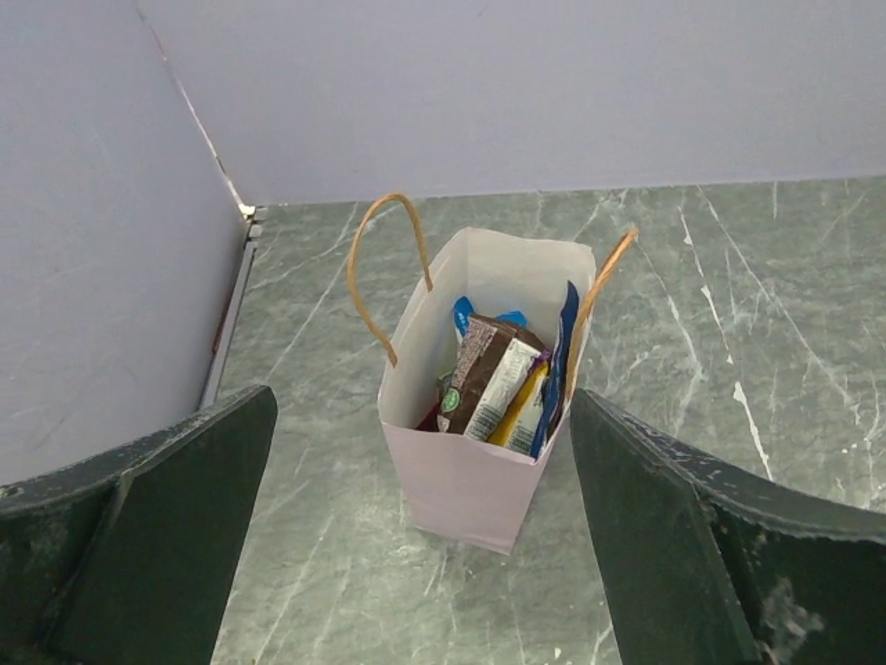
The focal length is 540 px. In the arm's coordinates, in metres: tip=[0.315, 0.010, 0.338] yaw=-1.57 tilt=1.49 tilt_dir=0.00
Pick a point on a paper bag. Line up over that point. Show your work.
Paper bag: at (468, 488)
Spot straight below the gripper: (470, 609)
Gap right in the picture ≈ 0.002 m
Gap up in the picture ≈ 0.044 m
Picture right, in the arm's axes = (cos(yaw), sin(yaw)) = (cos(-1.57), sin(-1.57)) = (0.001, -1.000)
Picture up, in the arm's axes = (-sin(yaw), cos(yaw)) = (1.000, 0.001)
Move = gap right * picture right + gap up * picture up = 0.002 * (0.001, -1.000) + 0.044 * (1.000, 0.001) = (0.044, -0.002) m
New position = tip + move = (0.315, 0.010) + (0.044, -0.002) = (0.359, 0.008) m
Distance to move = sqrt(0.044^2 + (-0.002)^2) = 0.044 m
Lined up before moving (within 0.02 m)? 0.044 >= 0.02, so no
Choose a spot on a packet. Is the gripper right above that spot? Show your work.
Packet: at (500, 352)
Spot straight below the gripper: (470, 609)
Gap right in the picture ≈ 0.025 m
Gap up in the picture ≈ 0.131 m
Picture right, in the arm's axes = (cos(yaw), sin(yaw)) = (cos(-1.57), sin(-1.57)) = (0.001, -1.000)
Picture up, in the arm's axes = (-sin(yaw), cos(yaw)) = (1.000, 0.001)
Move = gap right * picture right + gap up * picture up = 0.025 * (0.001, -1.000) + 0.131 * (1.000, 0.001) = (0.131, -0.025) m
New position = tip + move = (0.315, 0.010) + (0.131, -0.025) = (0.446, -0.015) m
Distance to move = sqrt(0.131^2 + (-0.025)^2) = 0.133 m
Lined up (within 0.02 m)? 0.133 >= 0.02, so no
